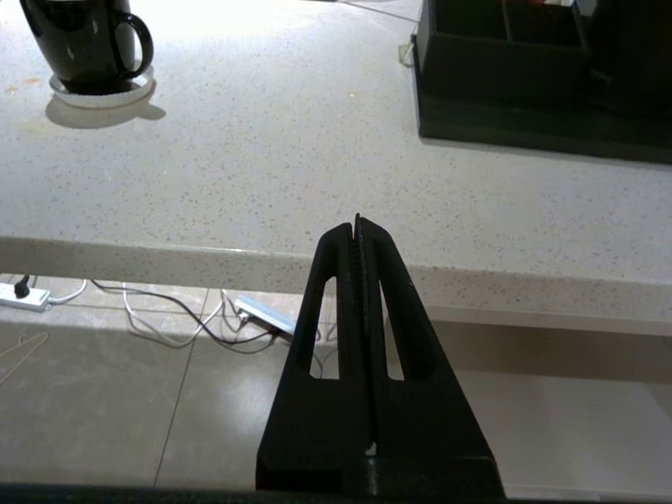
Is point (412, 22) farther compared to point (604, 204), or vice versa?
point (412, 22)

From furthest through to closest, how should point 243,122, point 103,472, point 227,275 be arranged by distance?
point 103,472 → point 243,122 → point 227,275

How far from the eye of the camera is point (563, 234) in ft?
1.10

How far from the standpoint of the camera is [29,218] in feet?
0.94

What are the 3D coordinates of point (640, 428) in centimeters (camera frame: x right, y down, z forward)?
(43.2, 25.0, 65.5)

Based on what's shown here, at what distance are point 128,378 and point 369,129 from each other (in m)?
1.03

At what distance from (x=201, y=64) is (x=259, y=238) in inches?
10.97

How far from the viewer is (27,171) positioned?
12.74 inches

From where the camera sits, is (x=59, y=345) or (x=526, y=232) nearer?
(x=526, y=232)

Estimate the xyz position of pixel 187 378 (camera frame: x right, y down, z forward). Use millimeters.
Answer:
(-383, 326, 1153)

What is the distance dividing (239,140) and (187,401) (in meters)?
0.92

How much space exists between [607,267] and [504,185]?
96 millimetres

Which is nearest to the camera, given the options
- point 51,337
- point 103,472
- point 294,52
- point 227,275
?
point 227,275

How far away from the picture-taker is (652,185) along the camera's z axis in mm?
397

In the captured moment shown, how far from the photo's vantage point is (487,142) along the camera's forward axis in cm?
41.1

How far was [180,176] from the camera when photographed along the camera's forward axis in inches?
12.90

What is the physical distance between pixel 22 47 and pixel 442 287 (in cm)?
51.5

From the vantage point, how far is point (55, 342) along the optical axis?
120.0 centimetres

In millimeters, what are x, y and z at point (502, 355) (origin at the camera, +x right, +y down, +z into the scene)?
(258, 160, 708)

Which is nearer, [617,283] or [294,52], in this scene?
[617,283]

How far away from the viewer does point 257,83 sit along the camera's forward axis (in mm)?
445

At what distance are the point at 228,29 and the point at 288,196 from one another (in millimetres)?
340

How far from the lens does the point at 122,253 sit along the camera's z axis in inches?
11.22
